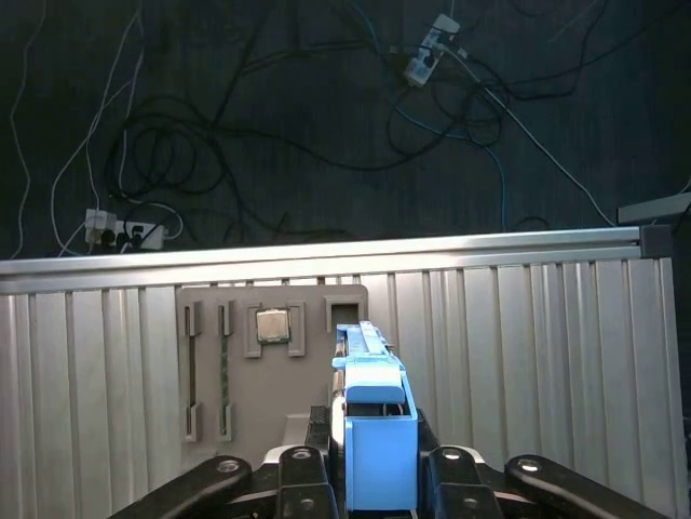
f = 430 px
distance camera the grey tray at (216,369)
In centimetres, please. Approximately 46.5 centimetres.
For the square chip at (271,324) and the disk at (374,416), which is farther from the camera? It's the square chip.
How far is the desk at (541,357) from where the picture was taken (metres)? It's about 0.492 metres away.
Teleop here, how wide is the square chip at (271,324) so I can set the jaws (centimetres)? Somewhere near 3.4 centimetres.
